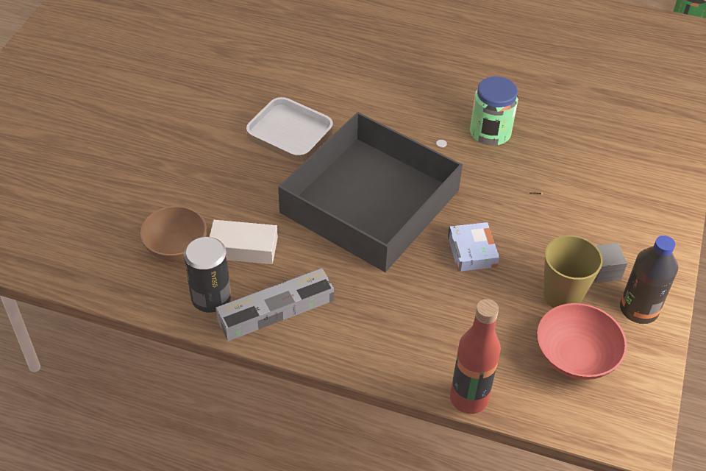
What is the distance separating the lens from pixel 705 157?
191.7 cm

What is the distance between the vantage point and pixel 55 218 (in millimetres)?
1781

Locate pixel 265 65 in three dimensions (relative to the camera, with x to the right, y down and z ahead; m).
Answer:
(-0.179, -0.346, 2.062)

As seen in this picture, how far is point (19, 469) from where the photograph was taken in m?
2.38

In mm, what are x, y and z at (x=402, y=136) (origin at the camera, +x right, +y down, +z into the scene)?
(90, -180, 1840)

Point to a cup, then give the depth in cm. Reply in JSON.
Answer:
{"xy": [572, 264], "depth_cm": 168.2}

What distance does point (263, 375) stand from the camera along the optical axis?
101.07 inches

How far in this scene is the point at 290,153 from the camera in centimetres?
187.7

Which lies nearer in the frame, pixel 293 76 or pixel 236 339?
pixel 236 339

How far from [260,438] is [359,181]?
87.3 cm

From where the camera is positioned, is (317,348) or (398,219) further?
(398,219)

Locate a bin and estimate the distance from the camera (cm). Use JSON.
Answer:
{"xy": [370, 190], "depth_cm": 183.9}

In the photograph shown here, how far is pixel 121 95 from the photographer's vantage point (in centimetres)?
199.5

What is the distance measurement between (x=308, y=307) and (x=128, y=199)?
0.41 metres

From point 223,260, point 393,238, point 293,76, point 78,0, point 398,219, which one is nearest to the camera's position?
point 223,260

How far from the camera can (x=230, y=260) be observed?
1727mm

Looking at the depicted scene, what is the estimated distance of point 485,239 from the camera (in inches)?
68.35

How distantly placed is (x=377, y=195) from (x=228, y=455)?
0.91 m

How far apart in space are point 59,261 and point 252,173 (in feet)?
1.25
